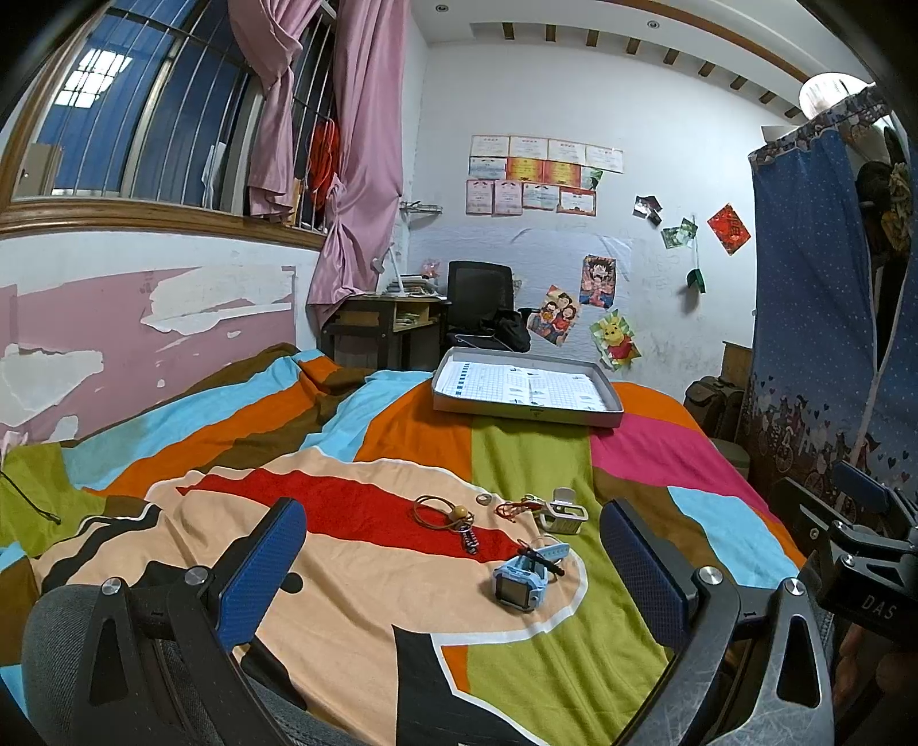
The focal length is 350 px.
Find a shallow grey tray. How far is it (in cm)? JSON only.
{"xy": [444, 402], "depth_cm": 60.8}
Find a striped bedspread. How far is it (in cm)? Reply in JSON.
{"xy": [393, 643], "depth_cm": 24.1}
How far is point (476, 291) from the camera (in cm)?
223.3
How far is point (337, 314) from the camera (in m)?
1.482
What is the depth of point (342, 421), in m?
0.694
